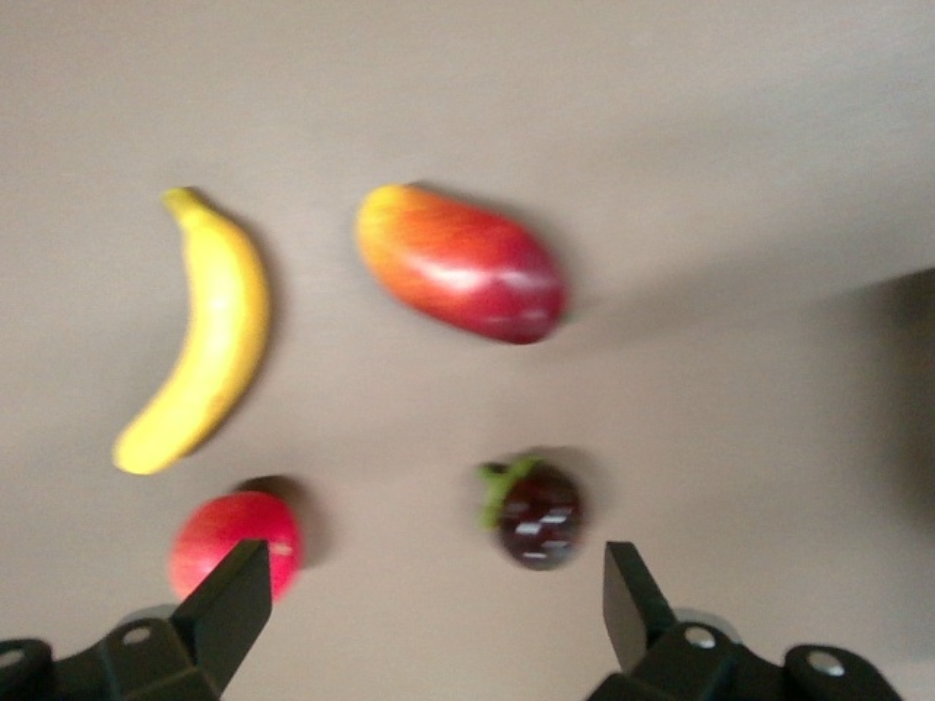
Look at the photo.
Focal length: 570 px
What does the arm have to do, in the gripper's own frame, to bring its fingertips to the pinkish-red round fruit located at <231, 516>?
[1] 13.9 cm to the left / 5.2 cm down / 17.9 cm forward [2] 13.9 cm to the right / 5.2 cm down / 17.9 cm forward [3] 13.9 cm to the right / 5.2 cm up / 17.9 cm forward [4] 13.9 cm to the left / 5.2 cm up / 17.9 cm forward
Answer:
[1] 13.9 cm to the left / 5.2 cm down / 17.9 cm forward
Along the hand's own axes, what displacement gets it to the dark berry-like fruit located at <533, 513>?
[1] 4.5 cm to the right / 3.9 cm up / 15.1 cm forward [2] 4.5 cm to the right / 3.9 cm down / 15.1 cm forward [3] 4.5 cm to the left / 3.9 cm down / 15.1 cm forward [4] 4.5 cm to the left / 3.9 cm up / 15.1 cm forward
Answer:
[2] 4.5 cm to the right / 3.9 cm down / 15.1 cm forward
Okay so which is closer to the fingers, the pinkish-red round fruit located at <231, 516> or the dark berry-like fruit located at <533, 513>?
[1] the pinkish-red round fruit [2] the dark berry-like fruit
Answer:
[2] the dark berry-like fruit
